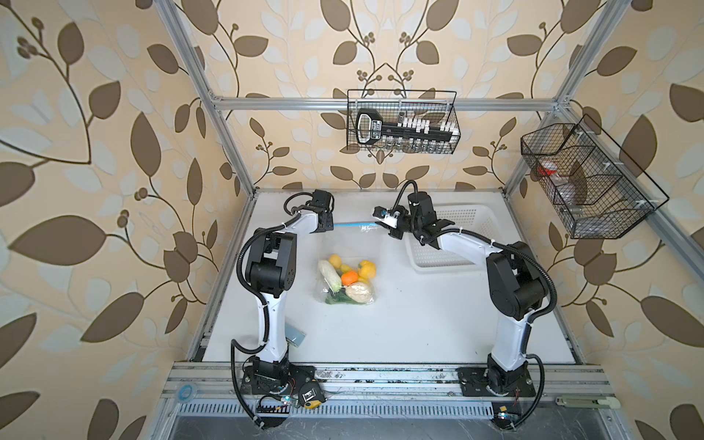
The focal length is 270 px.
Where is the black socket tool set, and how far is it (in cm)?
(371, 128), 85.6 cm
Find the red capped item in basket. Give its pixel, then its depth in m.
(550, 168), 0.822 m
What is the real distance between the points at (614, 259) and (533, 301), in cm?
42.4
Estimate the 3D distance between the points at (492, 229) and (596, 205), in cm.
30.7
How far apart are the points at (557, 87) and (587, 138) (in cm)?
23.4
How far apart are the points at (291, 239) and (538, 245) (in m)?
0.984
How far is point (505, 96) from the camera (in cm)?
93.2
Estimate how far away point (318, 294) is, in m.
0.872
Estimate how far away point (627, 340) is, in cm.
71.1
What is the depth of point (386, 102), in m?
0.913
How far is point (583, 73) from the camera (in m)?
0.840
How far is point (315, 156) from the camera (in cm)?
111.9
